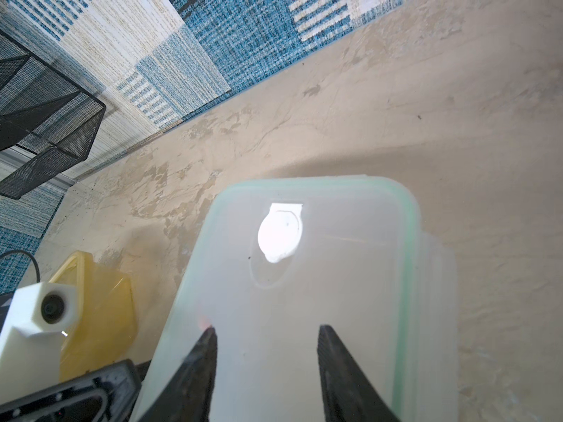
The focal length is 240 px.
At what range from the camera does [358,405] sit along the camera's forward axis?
6.2cm

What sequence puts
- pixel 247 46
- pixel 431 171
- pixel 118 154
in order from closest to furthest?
pixel 431 171 → pixel 247 46 → pixel 118 154

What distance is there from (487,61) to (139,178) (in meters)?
0.501

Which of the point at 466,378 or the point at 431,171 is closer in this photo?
the point at 466,378

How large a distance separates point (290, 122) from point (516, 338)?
0.254 m

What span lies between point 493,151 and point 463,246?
0.069m

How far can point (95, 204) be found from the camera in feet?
1.634

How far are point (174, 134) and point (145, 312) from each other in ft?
0.986

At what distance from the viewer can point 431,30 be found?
0.808 feet

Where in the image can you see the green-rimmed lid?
[303,292]

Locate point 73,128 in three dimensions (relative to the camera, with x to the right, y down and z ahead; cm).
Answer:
(-44.8, -16.6, 48.2)

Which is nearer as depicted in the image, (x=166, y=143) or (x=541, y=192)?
(x=541, y=192)

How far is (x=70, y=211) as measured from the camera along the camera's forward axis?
55.6 cm

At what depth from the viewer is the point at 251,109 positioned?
1.126ft

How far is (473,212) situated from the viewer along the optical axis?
6.49 inches

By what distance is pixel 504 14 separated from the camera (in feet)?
0.707

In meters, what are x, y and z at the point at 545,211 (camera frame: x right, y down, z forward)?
(0.155, 0.000, 0.148)

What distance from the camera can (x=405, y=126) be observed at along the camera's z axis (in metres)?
0.215
